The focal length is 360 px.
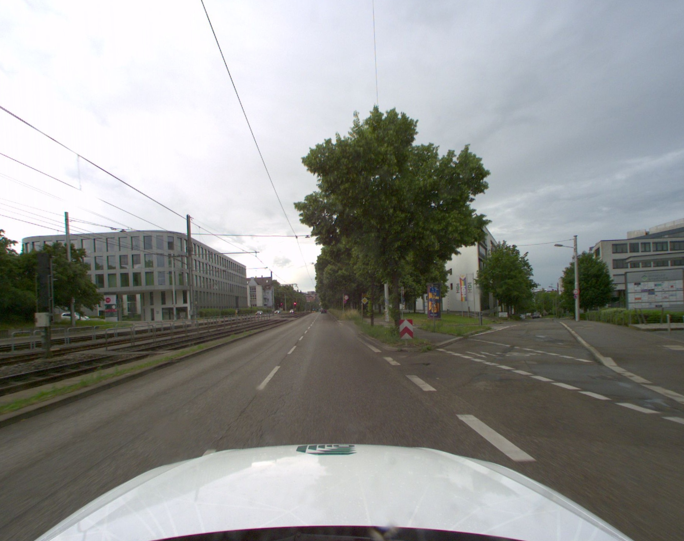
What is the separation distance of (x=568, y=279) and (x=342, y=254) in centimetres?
4654

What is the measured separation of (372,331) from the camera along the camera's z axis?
19014 millimetres

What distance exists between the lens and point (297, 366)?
29.9ft

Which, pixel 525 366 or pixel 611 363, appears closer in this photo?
pixel 525 366

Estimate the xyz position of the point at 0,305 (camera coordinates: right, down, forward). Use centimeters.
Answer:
(-2929, 293, 2862)

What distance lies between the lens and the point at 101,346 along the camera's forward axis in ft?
53.1

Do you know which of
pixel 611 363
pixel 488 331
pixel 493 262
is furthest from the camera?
pixel 493 262

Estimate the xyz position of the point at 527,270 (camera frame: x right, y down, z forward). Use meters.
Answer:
(31.62, 0.33, 63.40)

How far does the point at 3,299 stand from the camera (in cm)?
2717

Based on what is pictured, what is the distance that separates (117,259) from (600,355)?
7737cm

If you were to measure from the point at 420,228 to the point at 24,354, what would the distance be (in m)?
17.2

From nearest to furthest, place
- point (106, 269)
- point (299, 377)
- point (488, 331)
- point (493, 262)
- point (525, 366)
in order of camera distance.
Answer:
point (299, 377) → point (525, 366) → point (488, 331) → point (493, 262) → point (106, 269)

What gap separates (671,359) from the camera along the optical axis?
383 inches

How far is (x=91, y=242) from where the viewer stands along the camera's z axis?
68234 millimetres

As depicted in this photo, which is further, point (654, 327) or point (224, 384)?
point (654, 327)

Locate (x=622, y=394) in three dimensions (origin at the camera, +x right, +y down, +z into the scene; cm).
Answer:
(502, 220, 651)

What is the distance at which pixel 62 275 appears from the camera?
30.7m

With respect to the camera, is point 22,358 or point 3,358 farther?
point 3,358

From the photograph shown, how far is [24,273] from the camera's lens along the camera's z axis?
31763mm

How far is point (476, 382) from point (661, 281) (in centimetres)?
2781

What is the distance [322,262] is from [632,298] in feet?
115

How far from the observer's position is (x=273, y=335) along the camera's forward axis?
2112 centimetres

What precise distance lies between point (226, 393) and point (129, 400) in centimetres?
164
